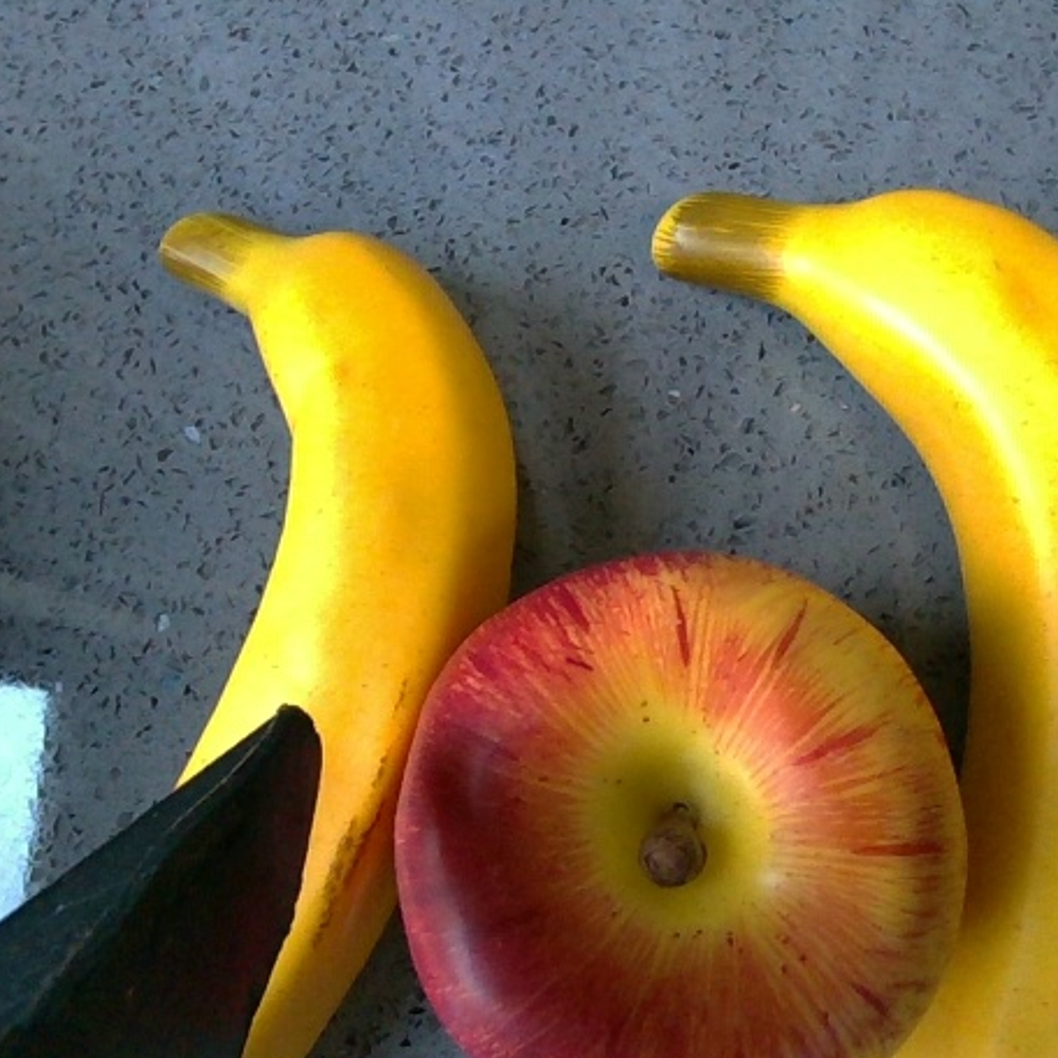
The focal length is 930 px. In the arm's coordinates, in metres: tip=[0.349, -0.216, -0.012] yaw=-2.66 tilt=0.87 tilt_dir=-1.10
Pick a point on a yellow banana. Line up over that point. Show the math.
Yellow banana: pixel (400, 520)
Going straight down, the gripper lands at: (679, 744)
Error right in the picture ≈ -0.039 m
Error up in the picture ≈ 0.036 m
Picture right, in the arm's axes = (cos(yaw), sin(yaw)) = (cos(-2.66), sin(-2.66)) = (-0.886, -0.463)
Picture up, in the arm's axes = (-sin(yaw), cos(yaw)) = (0.463, -0.886)
Move = error right × picture right + error up × picture up = -0.039 × (-0.886, -0.463) + 0.036 × (0.463, -0.886) = (0.051, -0.014) m
Goal = tip + move = (0.349, -0.216) + (0.051, -0.014) = (0.400, -0.230) m
Length of the move = √(0.051² + (-0.014)²) = 0.053 m
Lined up before the move (within 0.02 m)? 0.053 ≥ 0.02, so no
